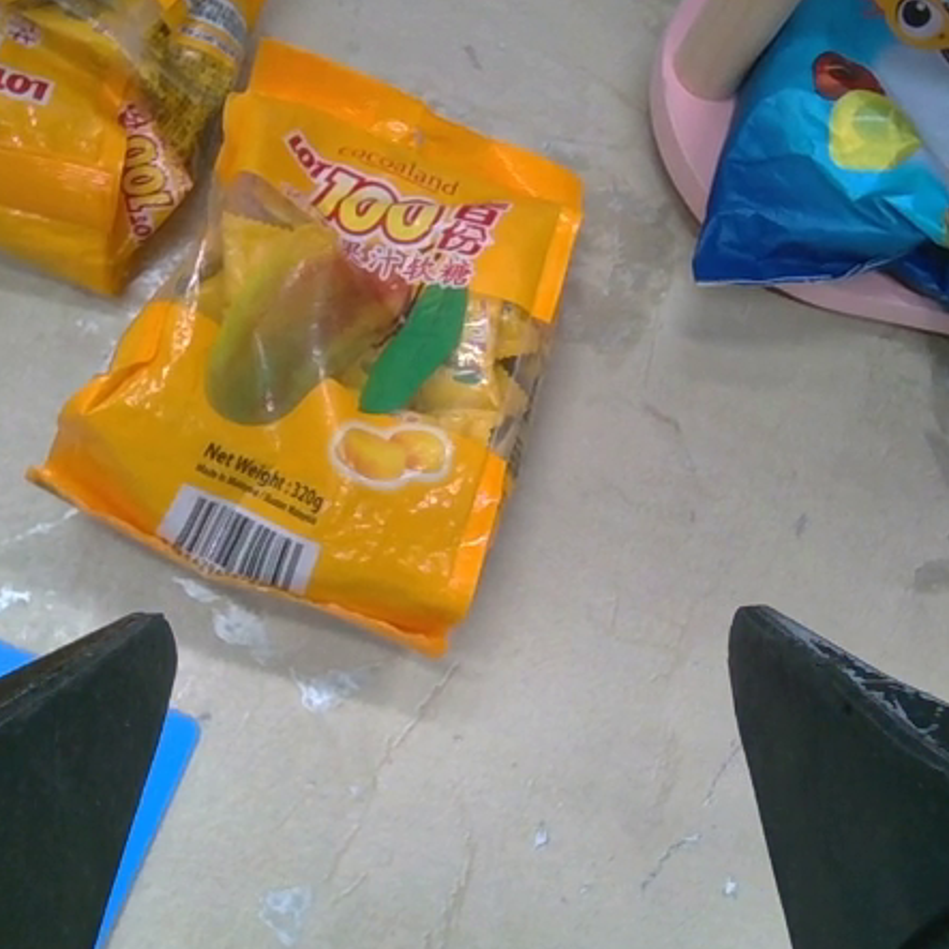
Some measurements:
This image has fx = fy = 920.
**Question:** If this photo were rotated a quarter turn clockwise, which part would the orange bag at (288,442) end up in, top or bottom? Answer in JSON.
**Answer:** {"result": "top"}

**Question:** Say someone nudges the orange bag at (288,442) straight toward the middle of the picture. Would it slide right or left? Answer in JSON.
**Answer:** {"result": "right"}

